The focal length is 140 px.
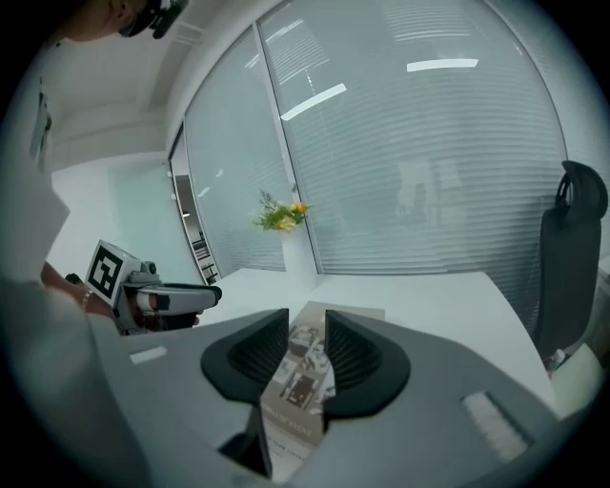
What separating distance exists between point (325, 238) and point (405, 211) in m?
0.309

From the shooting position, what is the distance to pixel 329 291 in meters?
0.468

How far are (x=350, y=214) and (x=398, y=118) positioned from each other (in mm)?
357

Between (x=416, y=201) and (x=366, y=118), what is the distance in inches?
12.13

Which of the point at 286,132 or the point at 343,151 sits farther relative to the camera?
the point at 286,132

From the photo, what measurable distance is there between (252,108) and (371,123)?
0.591m

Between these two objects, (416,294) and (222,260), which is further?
(222,260)

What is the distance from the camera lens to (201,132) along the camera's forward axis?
2.737 feet

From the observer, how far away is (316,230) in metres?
0.589

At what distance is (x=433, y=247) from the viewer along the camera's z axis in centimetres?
37.8

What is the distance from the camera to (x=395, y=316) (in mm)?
291

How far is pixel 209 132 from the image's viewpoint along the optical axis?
0.782m

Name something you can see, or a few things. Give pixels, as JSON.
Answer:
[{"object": "book", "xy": [298, 386]}]

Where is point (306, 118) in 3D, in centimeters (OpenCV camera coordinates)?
(0.2, -45.9, 45.7)

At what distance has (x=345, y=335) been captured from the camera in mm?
74

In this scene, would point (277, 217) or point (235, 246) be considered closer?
point (277, 217)

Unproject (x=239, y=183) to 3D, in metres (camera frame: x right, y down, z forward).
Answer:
(-0.376, -0.314, 0.747)

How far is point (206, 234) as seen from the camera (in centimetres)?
120.9
